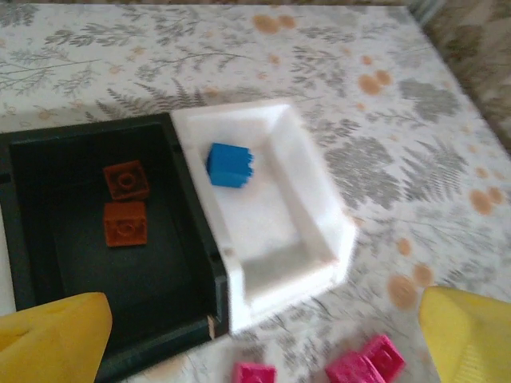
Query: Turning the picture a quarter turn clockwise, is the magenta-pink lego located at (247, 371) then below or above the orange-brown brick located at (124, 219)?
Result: Below
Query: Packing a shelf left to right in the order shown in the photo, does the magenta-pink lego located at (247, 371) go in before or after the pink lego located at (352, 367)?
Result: Before
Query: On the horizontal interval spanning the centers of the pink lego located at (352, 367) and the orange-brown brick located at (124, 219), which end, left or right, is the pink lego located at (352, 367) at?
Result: Right
